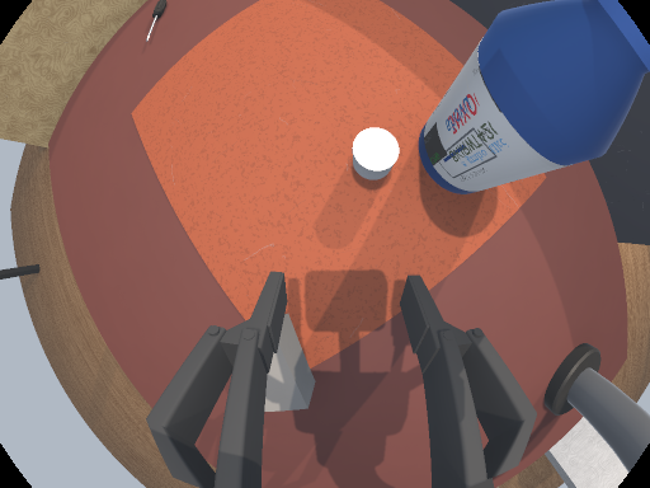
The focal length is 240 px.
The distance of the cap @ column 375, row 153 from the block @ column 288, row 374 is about 144 mm.
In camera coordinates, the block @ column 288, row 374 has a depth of 133 mm.
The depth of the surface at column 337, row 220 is 157 mm.
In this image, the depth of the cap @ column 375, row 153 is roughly 126 mm.
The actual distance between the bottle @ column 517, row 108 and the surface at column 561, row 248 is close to 182 mm.
